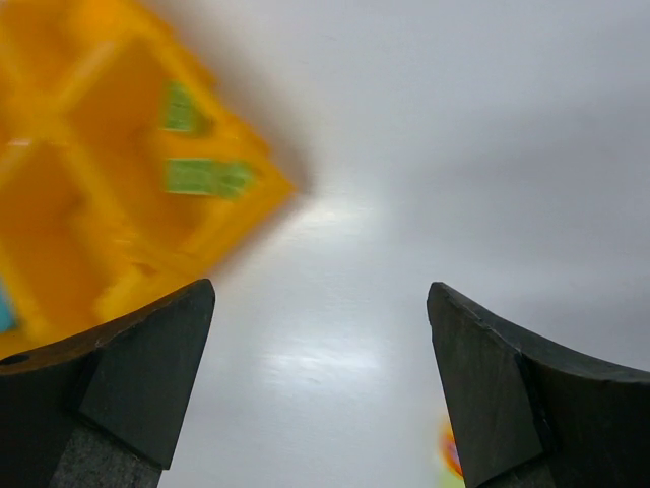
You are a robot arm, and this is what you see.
Is the spot at pixel x=409, y=77 more in the foreground than the tray at x=81, y=234? Yes
Of the spot at pixel x=124, y=349 and the spot at pixel x=494, y=108, which sits deeper in the scene? The spot at pixel x=494, y=108
Of the spot at pixel x=623, y=218 and the spot at pixel x=250, y=262, which sits deeper in the scene? The spot at pixel x=250, y=262
distance from camera to the spot at pixel x=483, y=417? Roughly 9.5 cm
Find the distance between the spot at pixel x=70, y=66 and the camera. Roughly 39.6 cm
